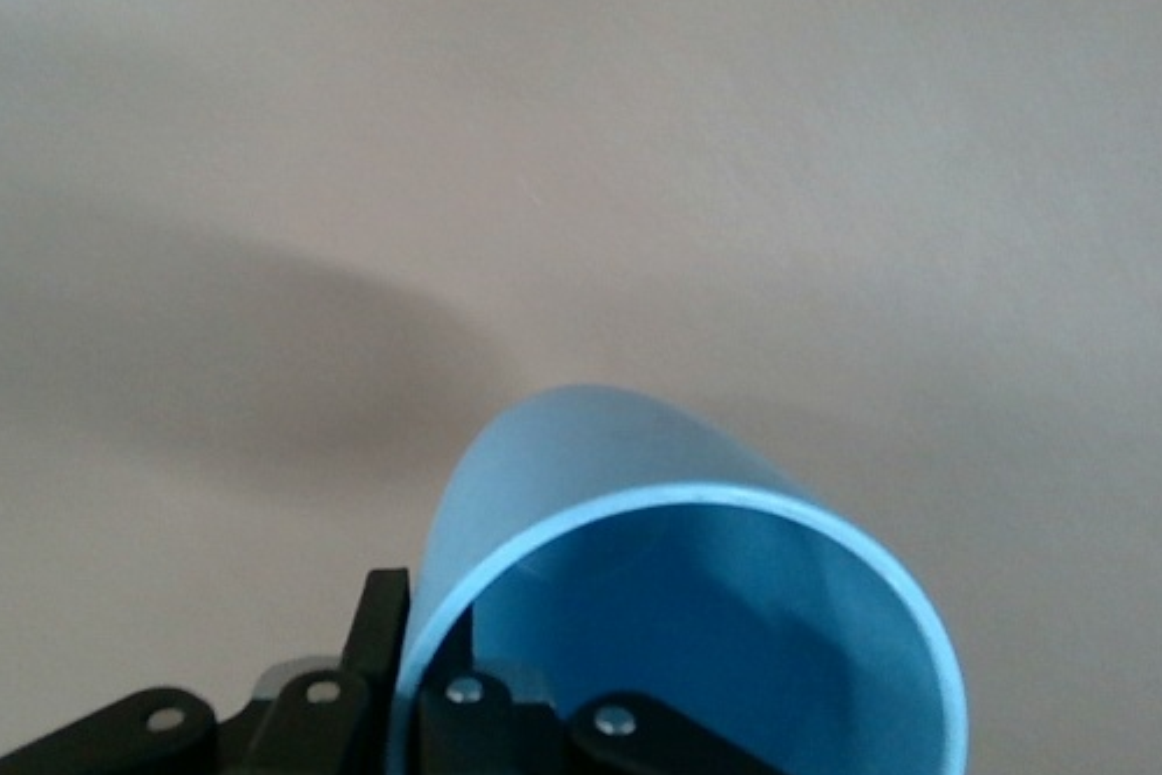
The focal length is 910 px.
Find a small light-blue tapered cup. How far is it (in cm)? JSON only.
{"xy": [622, 548], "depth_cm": 23.0}
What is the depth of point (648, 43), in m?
0.283
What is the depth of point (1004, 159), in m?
0.294
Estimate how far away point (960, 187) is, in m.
0.296
